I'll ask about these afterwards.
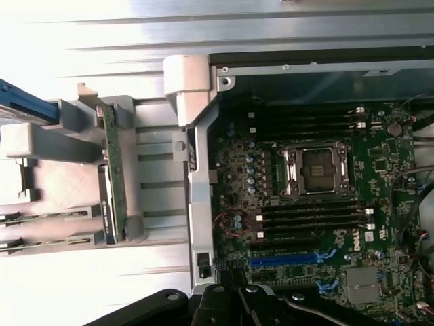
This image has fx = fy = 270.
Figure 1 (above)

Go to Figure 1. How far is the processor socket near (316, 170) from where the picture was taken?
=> 0.364 m
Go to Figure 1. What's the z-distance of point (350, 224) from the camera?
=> 0.363 m
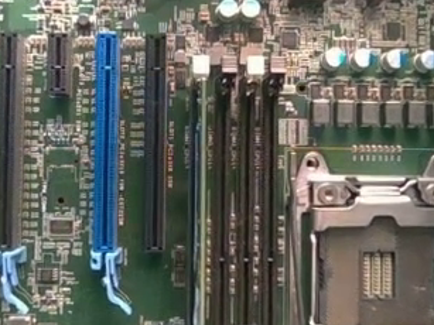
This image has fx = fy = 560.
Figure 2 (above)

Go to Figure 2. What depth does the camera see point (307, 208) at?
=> 0.243 m
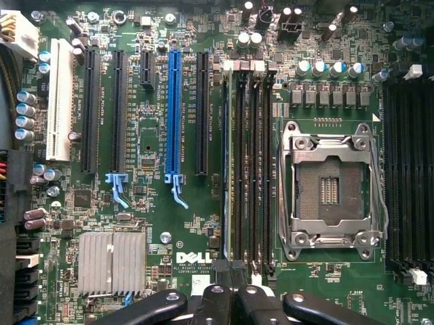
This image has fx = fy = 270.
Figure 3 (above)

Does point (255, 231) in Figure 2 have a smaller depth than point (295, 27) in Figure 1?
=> yes
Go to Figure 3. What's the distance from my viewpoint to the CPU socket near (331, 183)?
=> 0.200 m
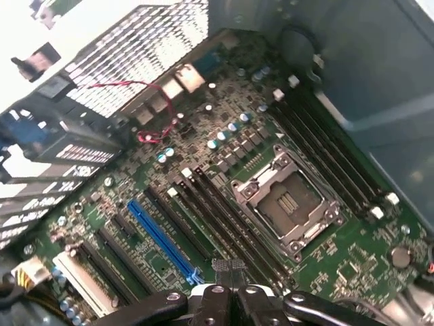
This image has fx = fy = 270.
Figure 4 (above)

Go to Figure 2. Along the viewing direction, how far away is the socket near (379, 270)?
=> 0.247 m
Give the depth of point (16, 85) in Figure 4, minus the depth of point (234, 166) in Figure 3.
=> -0.085 m
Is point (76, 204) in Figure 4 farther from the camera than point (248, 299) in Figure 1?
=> yes
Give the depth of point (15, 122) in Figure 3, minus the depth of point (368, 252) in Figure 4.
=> -0.074 m
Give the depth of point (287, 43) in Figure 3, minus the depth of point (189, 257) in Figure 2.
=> -0.034 m
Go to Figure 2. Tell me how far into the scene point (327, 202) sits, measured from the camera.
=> 0.239 m
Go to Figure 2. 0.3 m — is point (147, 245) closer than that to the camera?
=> yes
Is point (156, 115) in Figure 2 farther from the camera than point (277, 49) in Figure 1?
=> no
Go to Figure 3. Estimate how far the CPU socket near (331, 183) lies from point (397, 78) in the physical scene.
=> 0.090 m
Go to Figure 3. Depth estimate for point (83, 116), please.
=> 0.190 m
